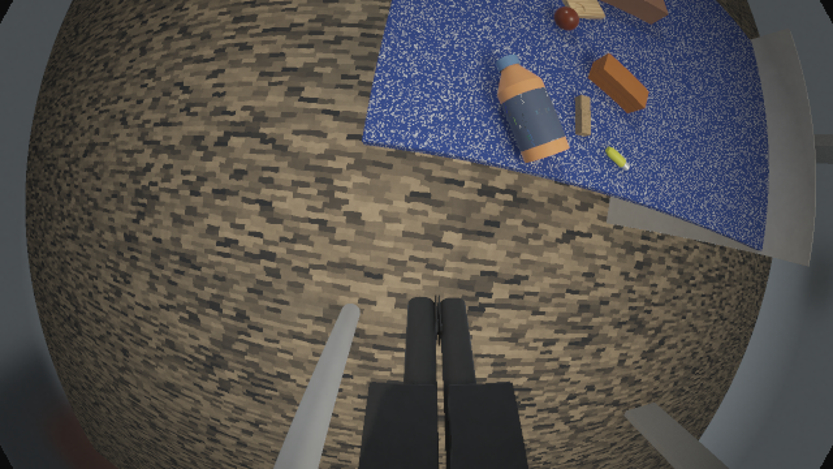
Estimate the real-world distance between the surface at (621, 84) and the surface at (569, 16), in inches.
4.9 inches.
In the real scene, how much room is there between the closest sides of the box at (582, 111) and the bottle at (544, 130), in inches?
1.9 inches.
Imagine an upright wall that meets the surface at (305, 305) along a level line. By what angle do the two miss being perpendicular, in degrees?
0°.
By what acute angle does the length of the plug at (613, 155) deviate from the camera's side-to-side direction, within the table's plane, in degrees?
29°.
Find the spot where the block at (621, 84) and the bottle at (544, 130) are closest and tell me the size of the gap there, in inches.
4.5 inches.
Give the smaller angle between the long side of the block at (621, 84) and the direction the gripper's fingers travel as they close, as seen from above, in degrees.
26°.
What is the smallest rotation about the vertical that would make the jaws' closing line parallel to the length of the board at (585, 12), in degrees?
20°.
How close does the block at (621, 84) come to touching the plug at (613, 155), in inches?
3.2 inches.
